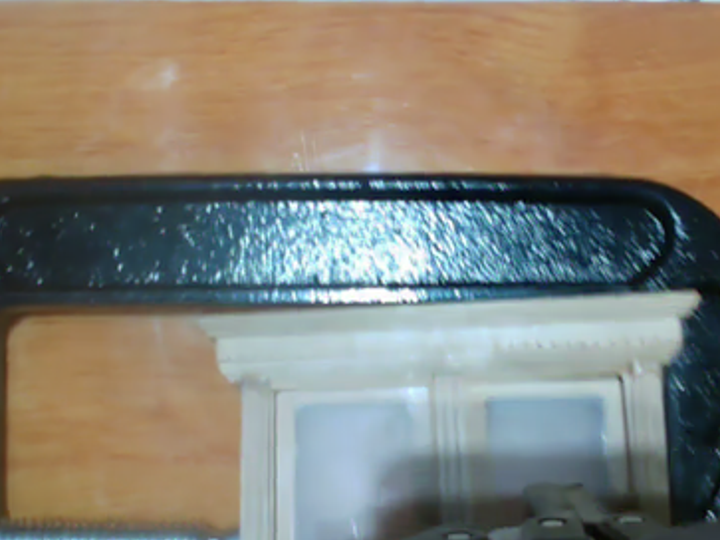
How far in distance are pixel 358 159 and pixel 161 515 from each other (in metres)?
0.14

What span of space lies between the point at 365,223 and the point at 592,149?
0.09 m

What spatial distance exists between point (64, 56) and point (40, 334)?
9.8cm

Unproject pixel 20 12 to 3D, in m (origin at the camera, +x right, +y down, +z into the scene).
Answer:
(-0.119, -0.090, 0.326)

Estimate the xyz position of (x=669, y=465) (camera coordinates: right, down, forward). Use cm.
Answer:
(10.5, 6.6, 29.7)

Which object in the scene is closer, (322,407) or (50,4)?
(322,407)

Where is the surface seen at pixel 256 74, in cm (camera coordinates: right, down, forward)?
(-3.7, -6.9, 32.4)

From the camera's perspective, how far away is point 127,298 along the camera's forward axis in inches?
11.98

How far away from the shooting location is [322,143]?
12.68 inches

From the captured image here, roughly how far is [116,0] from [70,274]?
0.325ft

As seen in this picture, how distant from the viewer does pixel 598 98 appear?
0.32m

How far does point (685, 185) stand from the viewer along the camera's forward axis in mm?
319

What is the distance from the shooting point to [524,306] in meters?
0.28

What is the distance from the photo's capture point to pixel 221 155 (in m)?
0.32

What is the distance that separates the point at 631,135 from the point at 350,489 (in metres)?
0.16

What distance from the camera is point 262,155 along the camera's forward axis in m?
0.32

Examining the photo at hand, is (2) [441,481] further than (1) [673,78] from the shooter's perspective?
No

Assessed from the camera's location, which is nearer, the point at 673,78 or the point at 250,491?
the point at 250,491

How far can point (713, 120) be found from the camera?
32.0 centimetres

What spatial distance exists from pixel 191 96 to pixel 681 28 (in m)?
0.18

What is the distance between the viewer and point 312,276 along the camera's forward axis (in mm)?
304
